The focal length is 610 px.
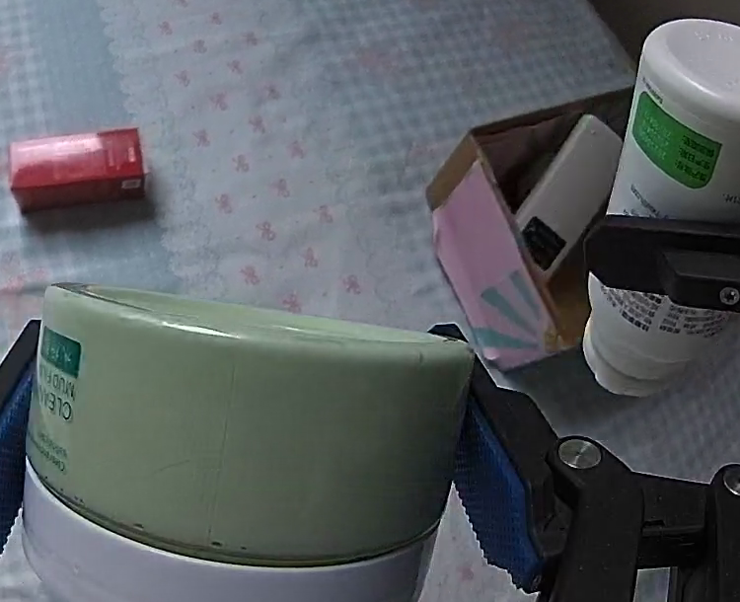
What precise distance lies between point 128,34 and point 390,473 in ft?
1.71

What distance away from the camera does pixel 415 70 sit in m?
0.55

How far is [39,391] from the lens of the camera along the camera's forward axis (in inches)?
2.89

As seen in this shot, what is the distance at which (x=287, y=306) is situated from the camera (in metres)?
0.46

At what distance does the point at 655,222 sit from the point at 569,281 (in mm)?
416

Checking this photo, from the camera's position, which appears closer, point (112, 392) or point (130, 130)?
point (112, 392)

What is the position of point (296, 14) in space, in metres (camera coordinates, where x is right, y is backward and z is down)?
(-0.064, -0.531, -0.271)

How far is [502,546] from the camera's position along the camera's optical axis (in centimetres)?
8.2

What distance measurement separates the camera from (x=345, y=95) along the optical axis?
1.702 ft

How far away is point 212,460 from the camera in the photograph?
6.5 cm

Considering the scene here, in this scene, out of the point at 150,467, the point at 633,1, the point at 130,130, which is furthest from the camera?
the point at 633,1

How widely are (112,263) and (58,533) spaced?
15.26 inches

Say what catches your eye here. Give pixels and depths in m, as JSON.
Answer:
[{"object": "small red box", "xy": [78, 170], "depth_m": 0.392}, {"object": "cardboard box", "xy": [502, 224], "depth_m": 0.419}]

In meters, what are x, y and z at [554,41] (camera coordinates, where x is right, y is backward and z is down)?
(0.218, -0.622, -0.277)

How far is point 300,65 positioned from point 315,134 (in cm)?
7.3

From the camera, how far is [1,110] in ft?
1.37

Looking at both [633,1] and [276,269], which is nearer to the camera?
[276,269]

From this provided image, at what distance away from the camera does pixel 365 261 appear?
0.48 metres
